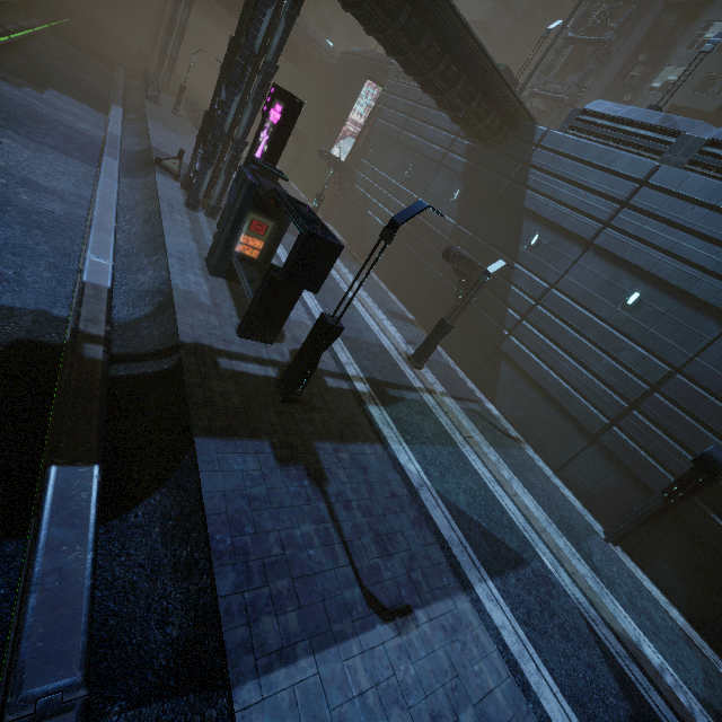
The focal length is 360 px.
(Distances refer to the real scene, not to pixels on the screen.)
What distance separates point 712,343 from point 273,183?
16247 millimetres

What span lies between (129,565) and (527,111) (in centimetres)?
2395

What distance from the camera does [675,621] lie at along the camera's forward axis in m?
11.4

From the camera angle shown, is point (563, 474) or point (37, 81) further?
point (37, 81)

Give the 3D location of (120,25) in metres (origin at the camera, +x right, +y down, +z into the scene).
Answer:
(-48.91, -68.16, 73.31)

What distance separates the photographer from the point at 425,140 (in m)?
25.4

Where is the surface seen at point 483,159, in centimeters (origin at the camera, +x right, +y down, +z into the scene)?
(715, -1176, 2108)

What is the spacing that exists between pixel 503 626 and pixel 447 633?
168 cm

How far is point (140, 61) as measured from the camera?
165ft

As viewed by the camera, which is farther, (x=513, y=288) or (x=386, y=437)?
(x=513, y=288)

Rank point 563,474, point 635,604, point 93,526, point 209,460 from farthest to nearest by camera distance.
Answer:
1. point 563,474
2. point 635,604
3. point 209,460
4. point 93,526

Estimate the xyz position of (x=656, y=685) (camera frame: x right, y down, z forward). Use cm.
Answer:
(700, 769, 856)

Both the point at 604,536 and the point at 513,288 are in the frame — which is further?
the point at 513,288

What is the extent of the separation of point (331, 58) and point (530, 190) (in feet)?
125

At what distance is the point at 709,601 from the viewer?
38.0ft

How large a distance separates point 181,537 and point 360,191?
29621mm

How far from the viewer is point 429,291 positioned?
2270 cm

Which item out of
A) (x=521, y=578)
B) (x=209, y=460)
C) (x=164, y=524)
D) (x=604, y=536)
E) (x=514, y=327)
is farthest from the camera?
(x=514, y=327)

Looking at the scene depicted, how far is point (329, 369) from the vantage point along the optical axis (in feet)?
38.7

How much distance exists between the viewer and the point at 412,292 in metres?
23.8

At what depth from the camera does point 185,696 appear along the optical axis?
4.48 meters

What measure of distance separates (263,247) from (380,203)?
18.1 meters

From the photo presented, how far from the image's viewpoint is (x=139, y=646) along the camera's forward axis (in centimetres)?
483
